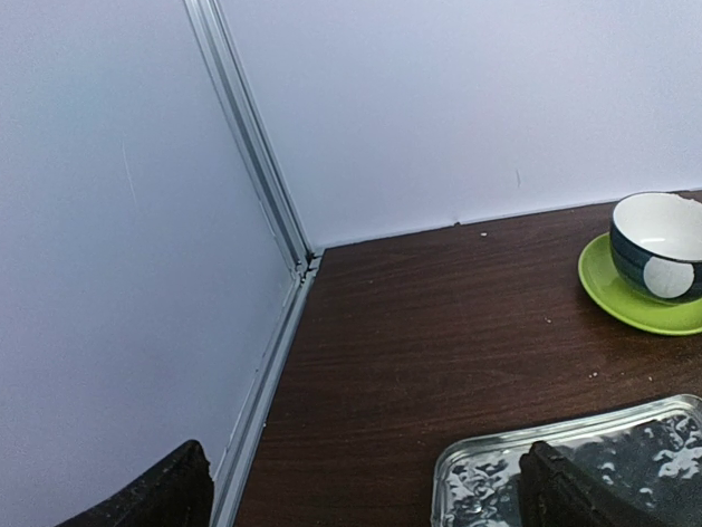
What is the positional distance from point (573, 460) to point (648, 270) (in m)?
0.149

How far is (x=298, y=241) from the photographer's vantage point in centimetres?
52.6

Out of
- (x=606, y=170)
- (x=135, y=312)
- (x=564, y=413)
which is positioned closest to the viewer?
(x=564, y=413)

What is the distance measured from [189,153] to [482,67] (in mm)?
339

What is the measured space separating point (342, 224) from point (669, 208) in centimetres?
40.2

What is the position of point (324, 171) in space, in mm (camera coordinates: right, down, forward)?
(-35, -121, 483)

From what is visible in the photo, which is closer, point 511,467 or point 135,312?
point 511,467

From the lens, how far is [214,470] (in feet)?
0.837

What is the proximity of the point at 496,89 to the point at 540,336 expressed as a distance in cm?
29.3

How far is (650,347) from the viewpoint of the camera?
0.715ft

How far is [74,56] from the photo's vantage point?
0.198 m

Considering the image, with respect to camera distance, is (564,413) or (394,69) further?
(394,69)

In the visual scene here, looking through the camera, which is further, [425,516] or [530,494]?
[425,516]

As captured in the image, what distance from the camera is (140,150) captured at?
0.270m

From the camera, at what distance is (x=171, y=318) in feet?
0.909

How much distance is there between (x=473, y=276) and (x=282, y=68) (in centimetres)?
33.3

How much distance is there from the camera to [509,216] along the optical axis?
47.0cm

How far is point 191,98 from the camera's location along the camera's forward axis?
350 mm

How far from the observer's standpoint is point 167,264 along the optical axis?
11.30 inches

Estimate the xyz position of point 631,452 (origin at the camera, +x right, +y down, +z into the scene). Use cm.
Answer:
(16.9, 11.3, 16.3)

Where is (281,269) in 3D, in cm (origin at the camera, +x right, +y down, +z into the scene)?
(-9.2, 0.8, 49.3)

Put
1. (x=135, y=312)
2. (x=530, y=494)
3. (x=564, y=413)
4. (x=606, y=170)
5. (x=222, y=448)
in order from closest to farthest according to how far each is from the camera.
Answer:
(x=530, y=494), (x=564, y=413), (x=135, y=312), (x=222, y=448), (x=606, y=170)

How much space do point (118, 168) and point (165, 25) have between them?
0.621 ft
